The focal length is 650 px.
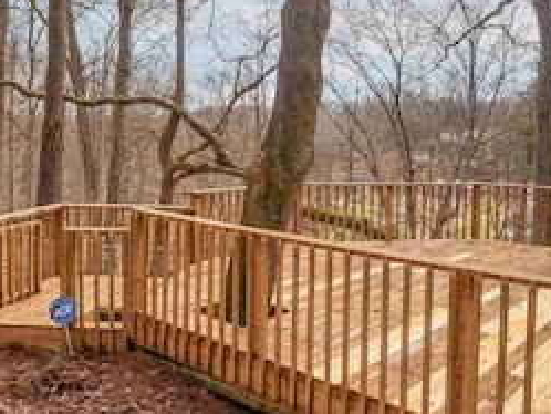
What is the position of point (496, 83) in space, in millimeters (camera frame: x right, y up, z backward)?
(5072, 2855, -14294)

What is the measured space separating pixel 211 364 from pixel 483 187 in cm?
487

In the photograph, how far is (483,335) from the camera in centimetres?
443

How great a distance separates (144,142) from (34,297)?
39.6 feet

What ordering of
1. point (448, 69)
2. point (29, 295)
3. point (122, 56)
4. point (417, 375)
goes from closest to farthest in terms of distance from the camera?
point (417, 375) → point (29, 295) → point (122, 56) → point (448, 69)

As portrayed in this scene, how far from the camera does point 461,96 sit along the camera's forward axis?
14.7 m

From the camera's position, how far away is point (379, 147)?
16.4m

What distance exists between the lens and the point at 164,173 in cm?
991

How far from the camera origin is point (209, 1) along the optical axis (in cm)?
1131

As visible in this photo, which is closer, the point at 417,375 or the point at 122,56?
the point at 417,375

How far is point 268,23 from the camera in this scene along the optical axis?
1280 cm

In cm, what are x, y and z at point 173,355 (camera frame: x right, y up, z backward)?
(-70, -103, -470)

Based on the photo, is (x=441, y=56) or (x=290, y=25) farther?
(x=441, y=56)

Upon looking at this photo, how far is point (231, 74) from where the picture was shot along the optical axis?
14.2 metres

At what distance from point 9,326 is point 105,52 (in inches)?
433

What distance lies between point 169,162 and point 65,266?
500 centimetres

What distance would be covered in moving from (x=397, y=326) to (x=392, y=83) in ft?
32.2

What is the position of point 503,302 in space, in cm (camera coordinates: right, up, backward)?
(107, -43, -299)

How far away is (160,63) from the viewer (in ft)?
45.0

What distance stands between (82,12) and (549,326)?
11.2 m

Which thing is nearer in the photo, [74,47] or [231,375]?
[231,375]

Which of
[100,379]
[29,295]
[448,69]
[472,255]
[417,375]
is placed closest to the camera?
[417,375]

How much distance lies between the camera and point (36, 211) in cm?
560
